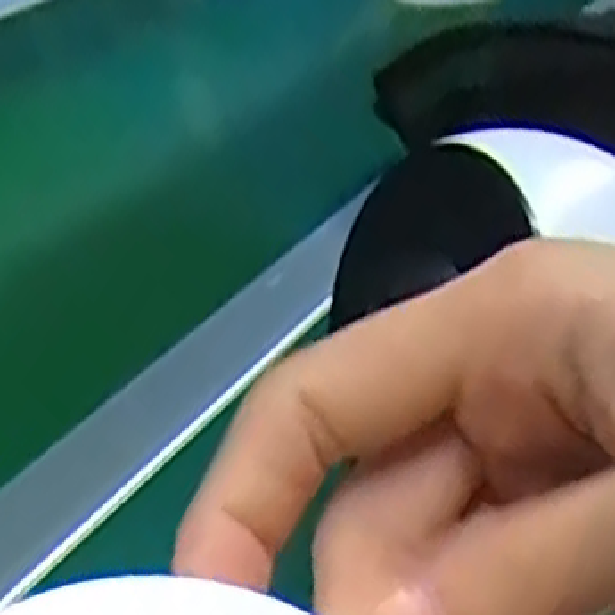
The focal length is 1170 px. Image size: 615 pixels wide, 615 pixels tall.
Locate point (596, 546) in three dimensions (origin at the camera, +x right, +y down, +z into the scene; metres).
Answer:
(0.033, 0.027, 0.130)

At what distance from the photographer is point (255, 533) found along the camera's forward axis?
0.149m

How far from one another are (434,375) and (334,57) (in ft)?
2.865

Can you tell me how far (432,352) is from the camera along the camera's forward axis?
15.1cm

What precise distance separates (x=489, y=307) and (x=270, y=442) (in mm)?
33

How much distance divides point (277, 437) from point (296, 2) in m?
0.890

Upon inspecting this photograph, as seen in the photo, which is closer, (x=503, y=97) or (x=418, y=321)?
(x=418, y=321)

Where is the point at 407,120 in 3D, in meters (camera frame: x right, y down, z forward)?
(0.047, -0.087, 0.544)

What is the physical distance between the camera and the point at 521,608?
13.4cm

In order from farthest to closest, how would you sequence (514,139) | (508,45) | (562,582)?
(508,45)
(514,139)
(562,582)

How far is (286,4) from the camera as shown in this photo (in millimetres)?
1016

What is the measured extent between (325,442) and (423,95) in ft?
1.311

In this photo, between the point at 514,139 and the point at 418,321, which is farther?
the point at 514,139

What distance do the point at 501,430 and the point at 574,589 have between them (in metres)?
0.029

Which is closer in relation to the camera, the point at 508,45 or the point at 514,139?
the point at 514,139

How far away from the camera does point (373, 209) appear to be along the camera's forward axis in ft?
1.015

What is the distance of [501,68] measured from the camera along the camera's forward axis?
54.6cm

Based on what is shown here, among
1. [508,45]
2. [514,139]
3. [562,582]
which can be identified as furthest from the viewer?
[508,45]

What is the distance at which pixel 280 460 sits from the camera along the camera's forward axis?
151mm

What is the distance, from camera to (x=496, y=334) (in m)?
0.149

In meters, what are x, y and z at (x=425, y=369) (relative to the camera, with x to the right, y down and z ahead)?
(0.015, 0.008, 0.150)

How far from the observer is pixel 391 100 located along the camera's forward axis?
1.803ft
